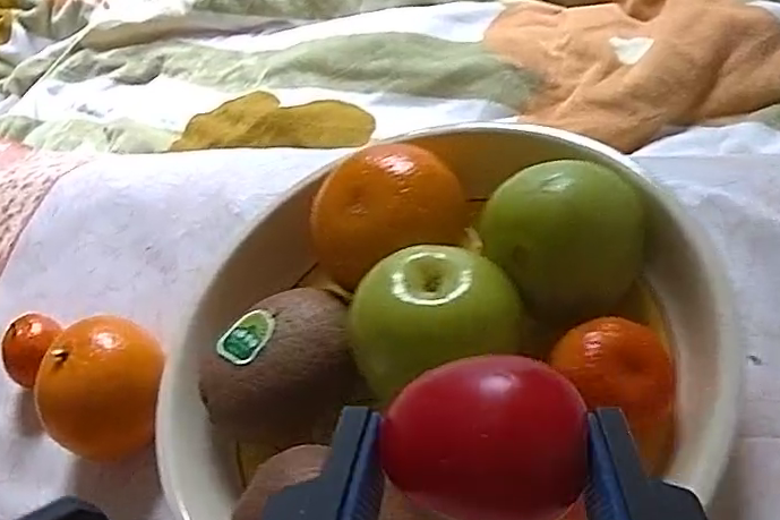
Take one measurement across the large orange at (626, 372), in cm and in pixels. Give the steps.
Physical size ≈ 3.8 cm
Edges: (570, 331), (672, 406)
Size in pixels = sqrt((672 - 570)^2 + (406 - 331)^2) = 127 px
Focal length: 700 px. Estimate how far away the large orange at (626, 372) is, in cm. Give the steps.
Distance = focal length * physical size / size in pixels = 700 * 3.8 / 127 = 20.9 cm
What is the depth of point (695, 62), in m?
0.539
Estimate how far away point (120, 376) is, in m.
0.237
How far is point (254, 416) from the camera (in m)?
0.215
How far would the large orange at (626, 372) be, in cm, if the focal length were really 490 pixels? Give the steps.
Distance = focal length * physical size / size in pixels = 490 * 3.8 / 127 = 14.7 cm
